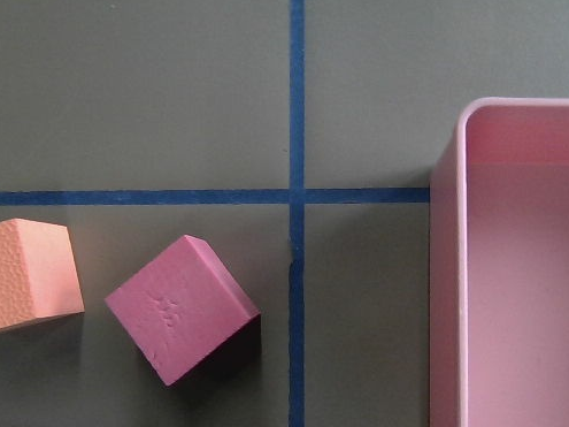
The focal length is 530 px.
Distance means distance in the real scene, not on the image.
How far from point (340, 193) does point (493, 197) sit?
98 millimetres

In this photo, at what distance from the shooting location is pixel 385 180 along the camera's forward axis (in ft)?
1.173

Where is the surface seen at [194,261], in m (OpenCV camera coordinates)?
(-0.051, 0.028, 0.302)

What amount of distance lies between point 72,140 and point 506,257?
304 millimetres

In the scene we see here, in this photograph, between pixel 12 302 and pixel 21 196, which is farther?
pixel 21 196

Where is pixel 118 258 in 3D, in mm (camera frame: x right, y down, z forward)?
(-114, 31, 362)

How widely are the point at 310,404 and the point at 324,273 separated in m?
0.086

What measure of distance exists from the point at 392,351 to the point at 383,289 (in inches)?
1.60

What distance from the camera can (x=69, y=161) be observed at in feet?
1.220

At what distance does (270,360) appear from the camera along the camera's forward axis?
349 mm

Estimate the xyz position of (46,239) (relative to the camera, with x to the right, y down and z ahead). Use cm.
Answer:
(-14.8, 1.6, 32.6)

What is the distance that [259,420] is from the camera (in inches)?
13.61

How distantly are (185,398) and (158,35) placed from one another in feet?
0.827

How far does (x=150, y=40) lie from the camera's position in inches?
14.87

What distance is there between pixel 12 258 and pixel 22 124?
119 millimetres

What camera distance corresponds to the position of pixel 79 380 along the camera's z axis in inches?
13.98

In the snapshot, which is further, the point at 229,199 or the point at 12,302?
the point at 229,199

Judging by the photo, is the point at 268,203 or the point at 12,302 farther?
the point at 268,203

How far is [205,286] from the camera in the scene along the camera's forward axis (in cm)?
30.0

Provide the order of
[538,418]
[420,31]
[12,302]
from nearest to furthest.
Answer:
[12,302]
[538,418]
[420,31]

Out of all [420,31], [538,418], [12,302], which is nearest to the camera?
[12,302]

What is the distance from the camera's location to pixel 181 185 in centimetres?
36.5

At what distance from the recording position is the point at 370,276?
1.153 ft
